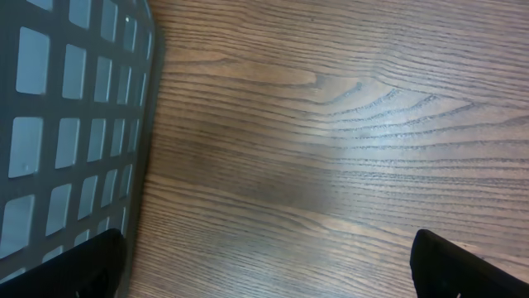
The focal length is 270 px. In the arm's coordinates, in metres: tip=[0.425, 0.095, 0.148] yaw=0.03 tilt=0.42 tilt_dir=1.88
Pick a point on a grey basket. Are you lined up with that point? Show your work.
Grey basket: pixel (79, 75)
Where the gripper would land: (284, 177)
Gap right in the picture ≈ -0.104 m
Gap up in the picture ≈ 0.069 m
Picture right, in the arm's axes = (cos(yaw), sin(yaw)) = (cos(0.03), sin(0.03)) = (1.000, 0.030)
Picture up, in the arm's axes = (-sin(yaw), cos(yaw)) = (-0.030, 1.000)
Move = gap right × picture right + gap up × picture up = -0.104 × (1.000, 0.030) + 0.069 × (-0.030, 1.000) = (-0.106, 0.066) m
Target = tip + move = (0.425, 0.095) + (-0.106, 0.066) = (0.319, 0.161) m
Length of the move = √((-0.106)² + 0.066²) = 0.125 m
Lined up (within 0.02 m)? 0.125 ≥ 0.02, so no
